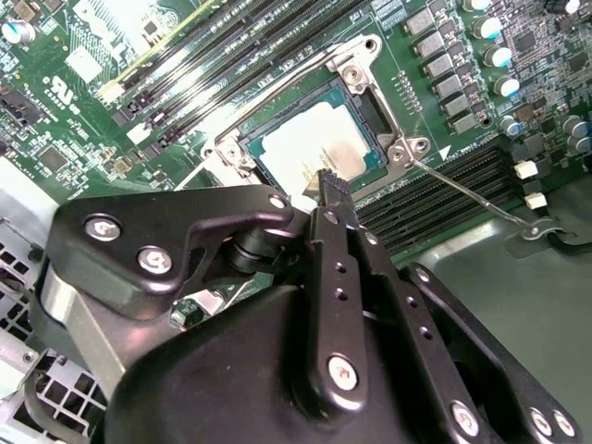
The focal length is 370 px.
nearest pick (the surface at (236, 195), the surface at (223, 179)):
surface at (236, 195)
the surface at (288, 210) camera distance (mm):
115
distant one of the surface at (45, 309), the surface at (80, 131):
surface at (80, 131)
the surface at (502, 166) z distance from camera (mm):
185
